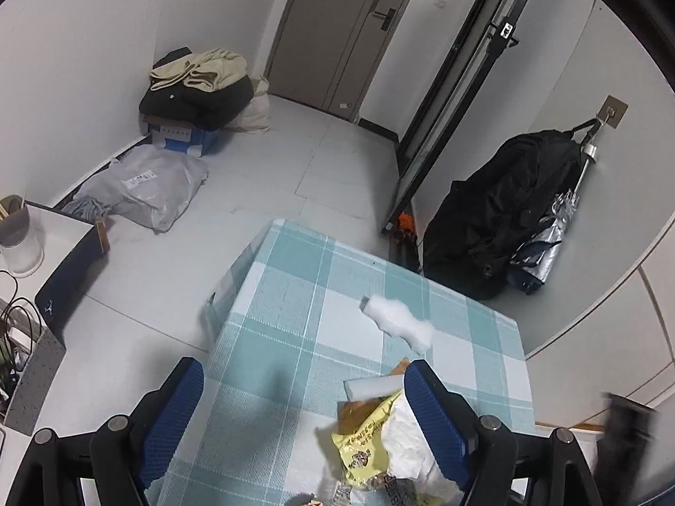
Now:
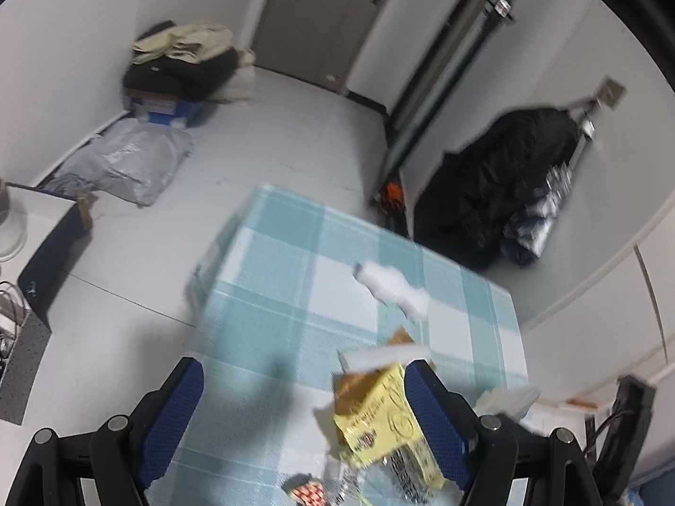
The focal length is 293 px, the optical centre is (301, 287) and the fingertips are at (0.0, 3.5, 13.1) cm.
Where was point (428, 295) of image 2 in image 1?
[433, 327]
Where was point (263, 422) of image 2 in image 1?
[269, 443]
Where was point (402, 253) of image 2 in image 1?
[409, 286]
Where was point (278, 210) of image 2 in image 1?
[289, 245]
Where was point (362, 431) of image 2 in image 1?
[357, 449]
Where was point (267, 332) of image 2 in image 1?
[276, 361]
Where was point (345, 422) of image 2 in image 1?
[341, 440]
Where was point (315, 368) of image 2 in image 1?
[320, 396]
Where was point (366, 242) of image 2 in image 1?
[373, 276]
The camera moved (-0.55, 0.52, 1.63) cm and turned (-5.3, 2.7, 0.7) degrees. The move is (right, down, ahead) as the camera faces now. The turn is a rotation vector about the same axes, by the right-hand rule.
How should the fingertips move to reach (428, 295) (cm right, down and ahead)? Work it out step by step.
In image 1: (433, 327)
Lens distortion: too large to triangulate
Estimated depth: about 30.1 cm
Right of the camera: about 14.0 cm
Down from the camera: about 0.9 cm
From the fingertips = (right, down, depth) - fingertips = (14.0, 0.9, 30.1) - (0.0, 3.5, 13.1) = (14.0, -2.6, 17.0) cm
Would closing now pinch that exact spot? no
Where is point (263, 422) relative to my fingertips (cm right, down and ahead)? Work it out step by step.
In image 1: (269, 443)
Lens distortion: too large to triangulate
Estimated depth: about 19.7 cm
Right of the camera: about -2.8 cm
Down from the camera: about 9.9 cm
From the fingertips = (right, down, depth) - fingertips = (-2.8, 9.9, 19.7) - (0.0, 3.5, 13.1) = (-2.8, 6.4, 6.6) cm
Would closing now pinch that exact spot? no
